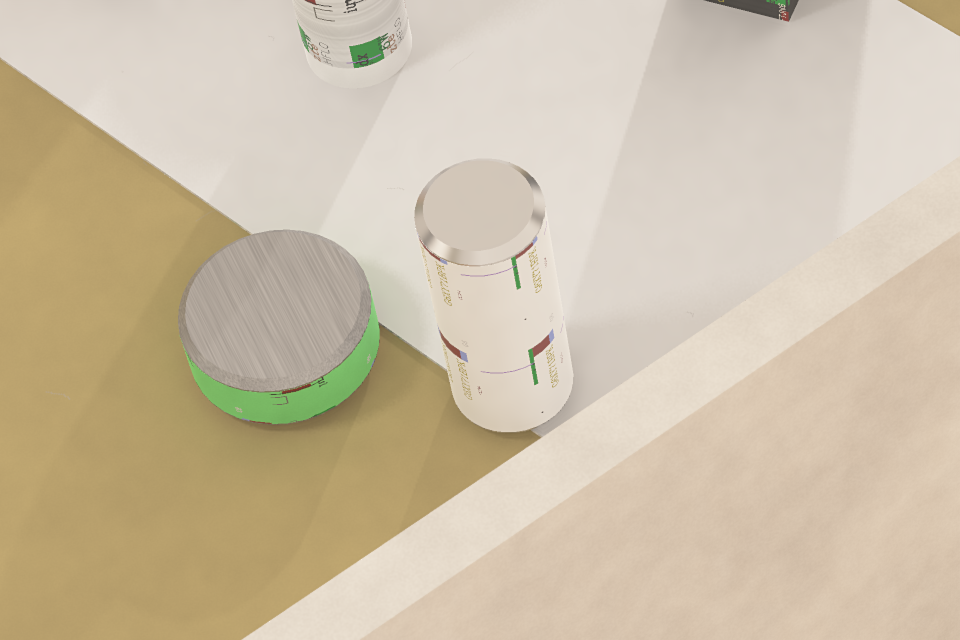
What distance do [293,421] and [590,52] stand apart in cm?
23.7

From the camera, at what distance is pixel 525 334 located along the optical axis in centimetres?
136.5

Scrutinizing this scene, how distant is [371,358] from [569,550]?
54.0cm

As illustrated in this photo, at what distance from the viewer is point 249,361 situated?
1.421 metres

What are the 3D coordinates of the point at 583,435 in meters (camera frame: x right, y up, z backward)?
(0.028, -0.031, -0.903)

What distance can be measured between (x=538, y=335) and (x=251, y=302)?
0.141 metres

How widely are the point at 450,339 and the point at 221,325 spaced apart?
0.374 feet

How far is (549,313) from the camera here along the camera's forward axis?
1370 mm

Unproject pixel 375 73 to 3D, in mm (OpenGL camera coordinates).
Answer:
(-48, 114, -1537)

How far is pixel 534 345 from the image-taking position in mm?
1375

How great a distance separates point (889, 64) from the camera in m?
1.516

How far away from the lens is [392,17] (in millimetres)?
1518

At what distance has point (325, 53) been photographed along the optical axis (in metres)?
1.526

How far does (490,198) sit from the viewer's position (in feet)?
4.368

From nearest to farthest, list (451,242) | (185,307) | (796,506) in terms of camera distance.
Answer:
(796,506) < (451,242) < (185,307)

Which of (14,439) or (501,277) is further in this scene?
(14,439)

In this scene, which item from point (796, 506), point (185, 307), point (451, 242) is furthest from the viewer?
point (185, 307)

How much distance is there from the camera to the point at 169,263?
4.925ft

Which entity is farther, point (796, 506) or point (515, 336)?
point (515, 336)

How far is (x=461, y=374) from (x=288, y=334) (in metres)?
0.082

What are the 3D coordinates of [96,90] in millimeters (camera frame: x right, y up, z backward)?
(-180, 108, -1560)

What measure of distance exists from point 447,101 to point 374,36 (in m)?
0.047

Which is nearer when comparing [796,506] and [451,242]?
[796,506]
